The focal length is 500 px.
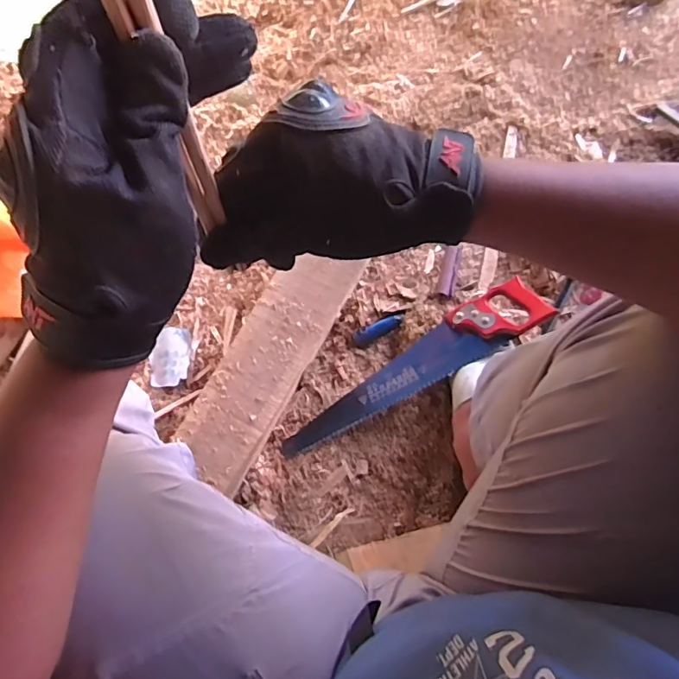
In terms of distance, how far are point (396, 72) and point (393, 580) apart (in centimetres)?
91.3

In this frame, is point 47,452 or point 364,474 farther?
point 364,474

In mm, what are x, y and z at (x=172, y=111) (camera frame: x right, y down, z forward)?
(-70, -95, 210)

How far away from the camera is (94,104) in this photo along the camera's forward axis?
7.86 inches

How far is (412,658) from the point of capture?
35.6 cm

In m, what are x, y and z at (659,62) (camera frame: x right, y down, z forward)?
(0.633, -0.547, 0.994)

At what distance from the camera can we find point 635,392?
31.6 cm

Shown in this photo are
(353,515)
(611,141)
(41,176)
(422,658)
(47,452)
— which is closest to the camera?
(41,176)

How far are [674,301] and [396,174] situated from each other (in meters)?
0.170

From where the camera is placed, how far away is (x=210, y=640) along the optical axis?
0.344 meters

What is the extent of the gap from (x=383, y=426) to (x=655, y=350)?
545 mm

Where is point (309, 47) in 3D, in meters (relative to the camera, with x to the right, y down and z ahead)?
(-0.060, -0.584, 1.004)

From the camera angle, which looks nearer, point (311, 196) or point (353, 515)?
point (311, 196)

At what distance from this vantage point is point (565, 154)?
0.916 metres

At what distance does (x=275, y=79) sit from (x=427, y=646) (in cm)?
99.3

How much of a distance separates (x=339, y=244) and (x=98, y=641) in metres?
0.283

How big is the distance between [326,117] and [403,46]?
90.2cm

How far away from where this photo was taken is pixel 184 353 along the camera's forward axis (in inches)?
33.43

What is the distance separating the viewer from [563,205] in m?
0.268

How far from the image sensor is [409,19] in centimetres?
101.6

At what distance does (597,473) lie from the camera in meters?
0.343

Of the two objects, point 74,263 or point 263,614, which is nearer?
point 74,263

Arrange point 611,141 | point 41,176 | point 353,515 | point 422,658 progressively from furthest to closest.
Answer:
point 611,141
point 353,515
point 422,658
point 41,176
